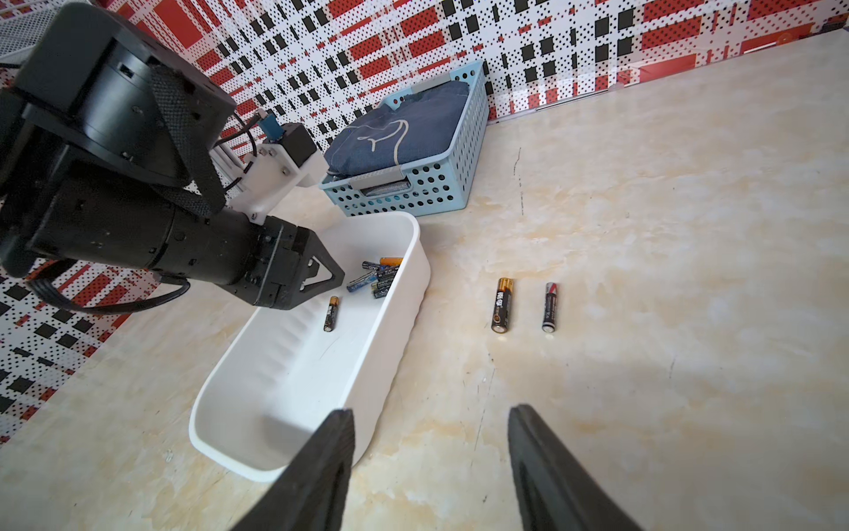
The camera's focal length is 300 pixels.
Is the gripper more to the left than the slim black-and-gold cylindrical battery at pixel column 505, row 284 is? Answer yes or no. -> yes
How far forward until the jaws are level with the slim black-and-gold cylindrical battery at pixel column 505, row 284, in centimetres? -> approximately 17.9 cm
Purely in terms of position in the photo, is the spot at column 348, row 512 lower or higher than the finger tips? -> lower
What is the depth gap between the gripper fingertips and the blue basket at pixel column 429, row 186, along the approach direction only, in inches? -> approximately 12.7 in
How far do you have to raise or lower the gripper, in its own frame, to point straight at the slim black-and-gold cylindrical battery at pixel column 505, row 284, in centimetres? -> 5.5 cm down
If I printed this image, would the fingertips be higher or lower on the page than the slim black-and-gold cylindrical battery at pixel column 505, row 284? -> lower
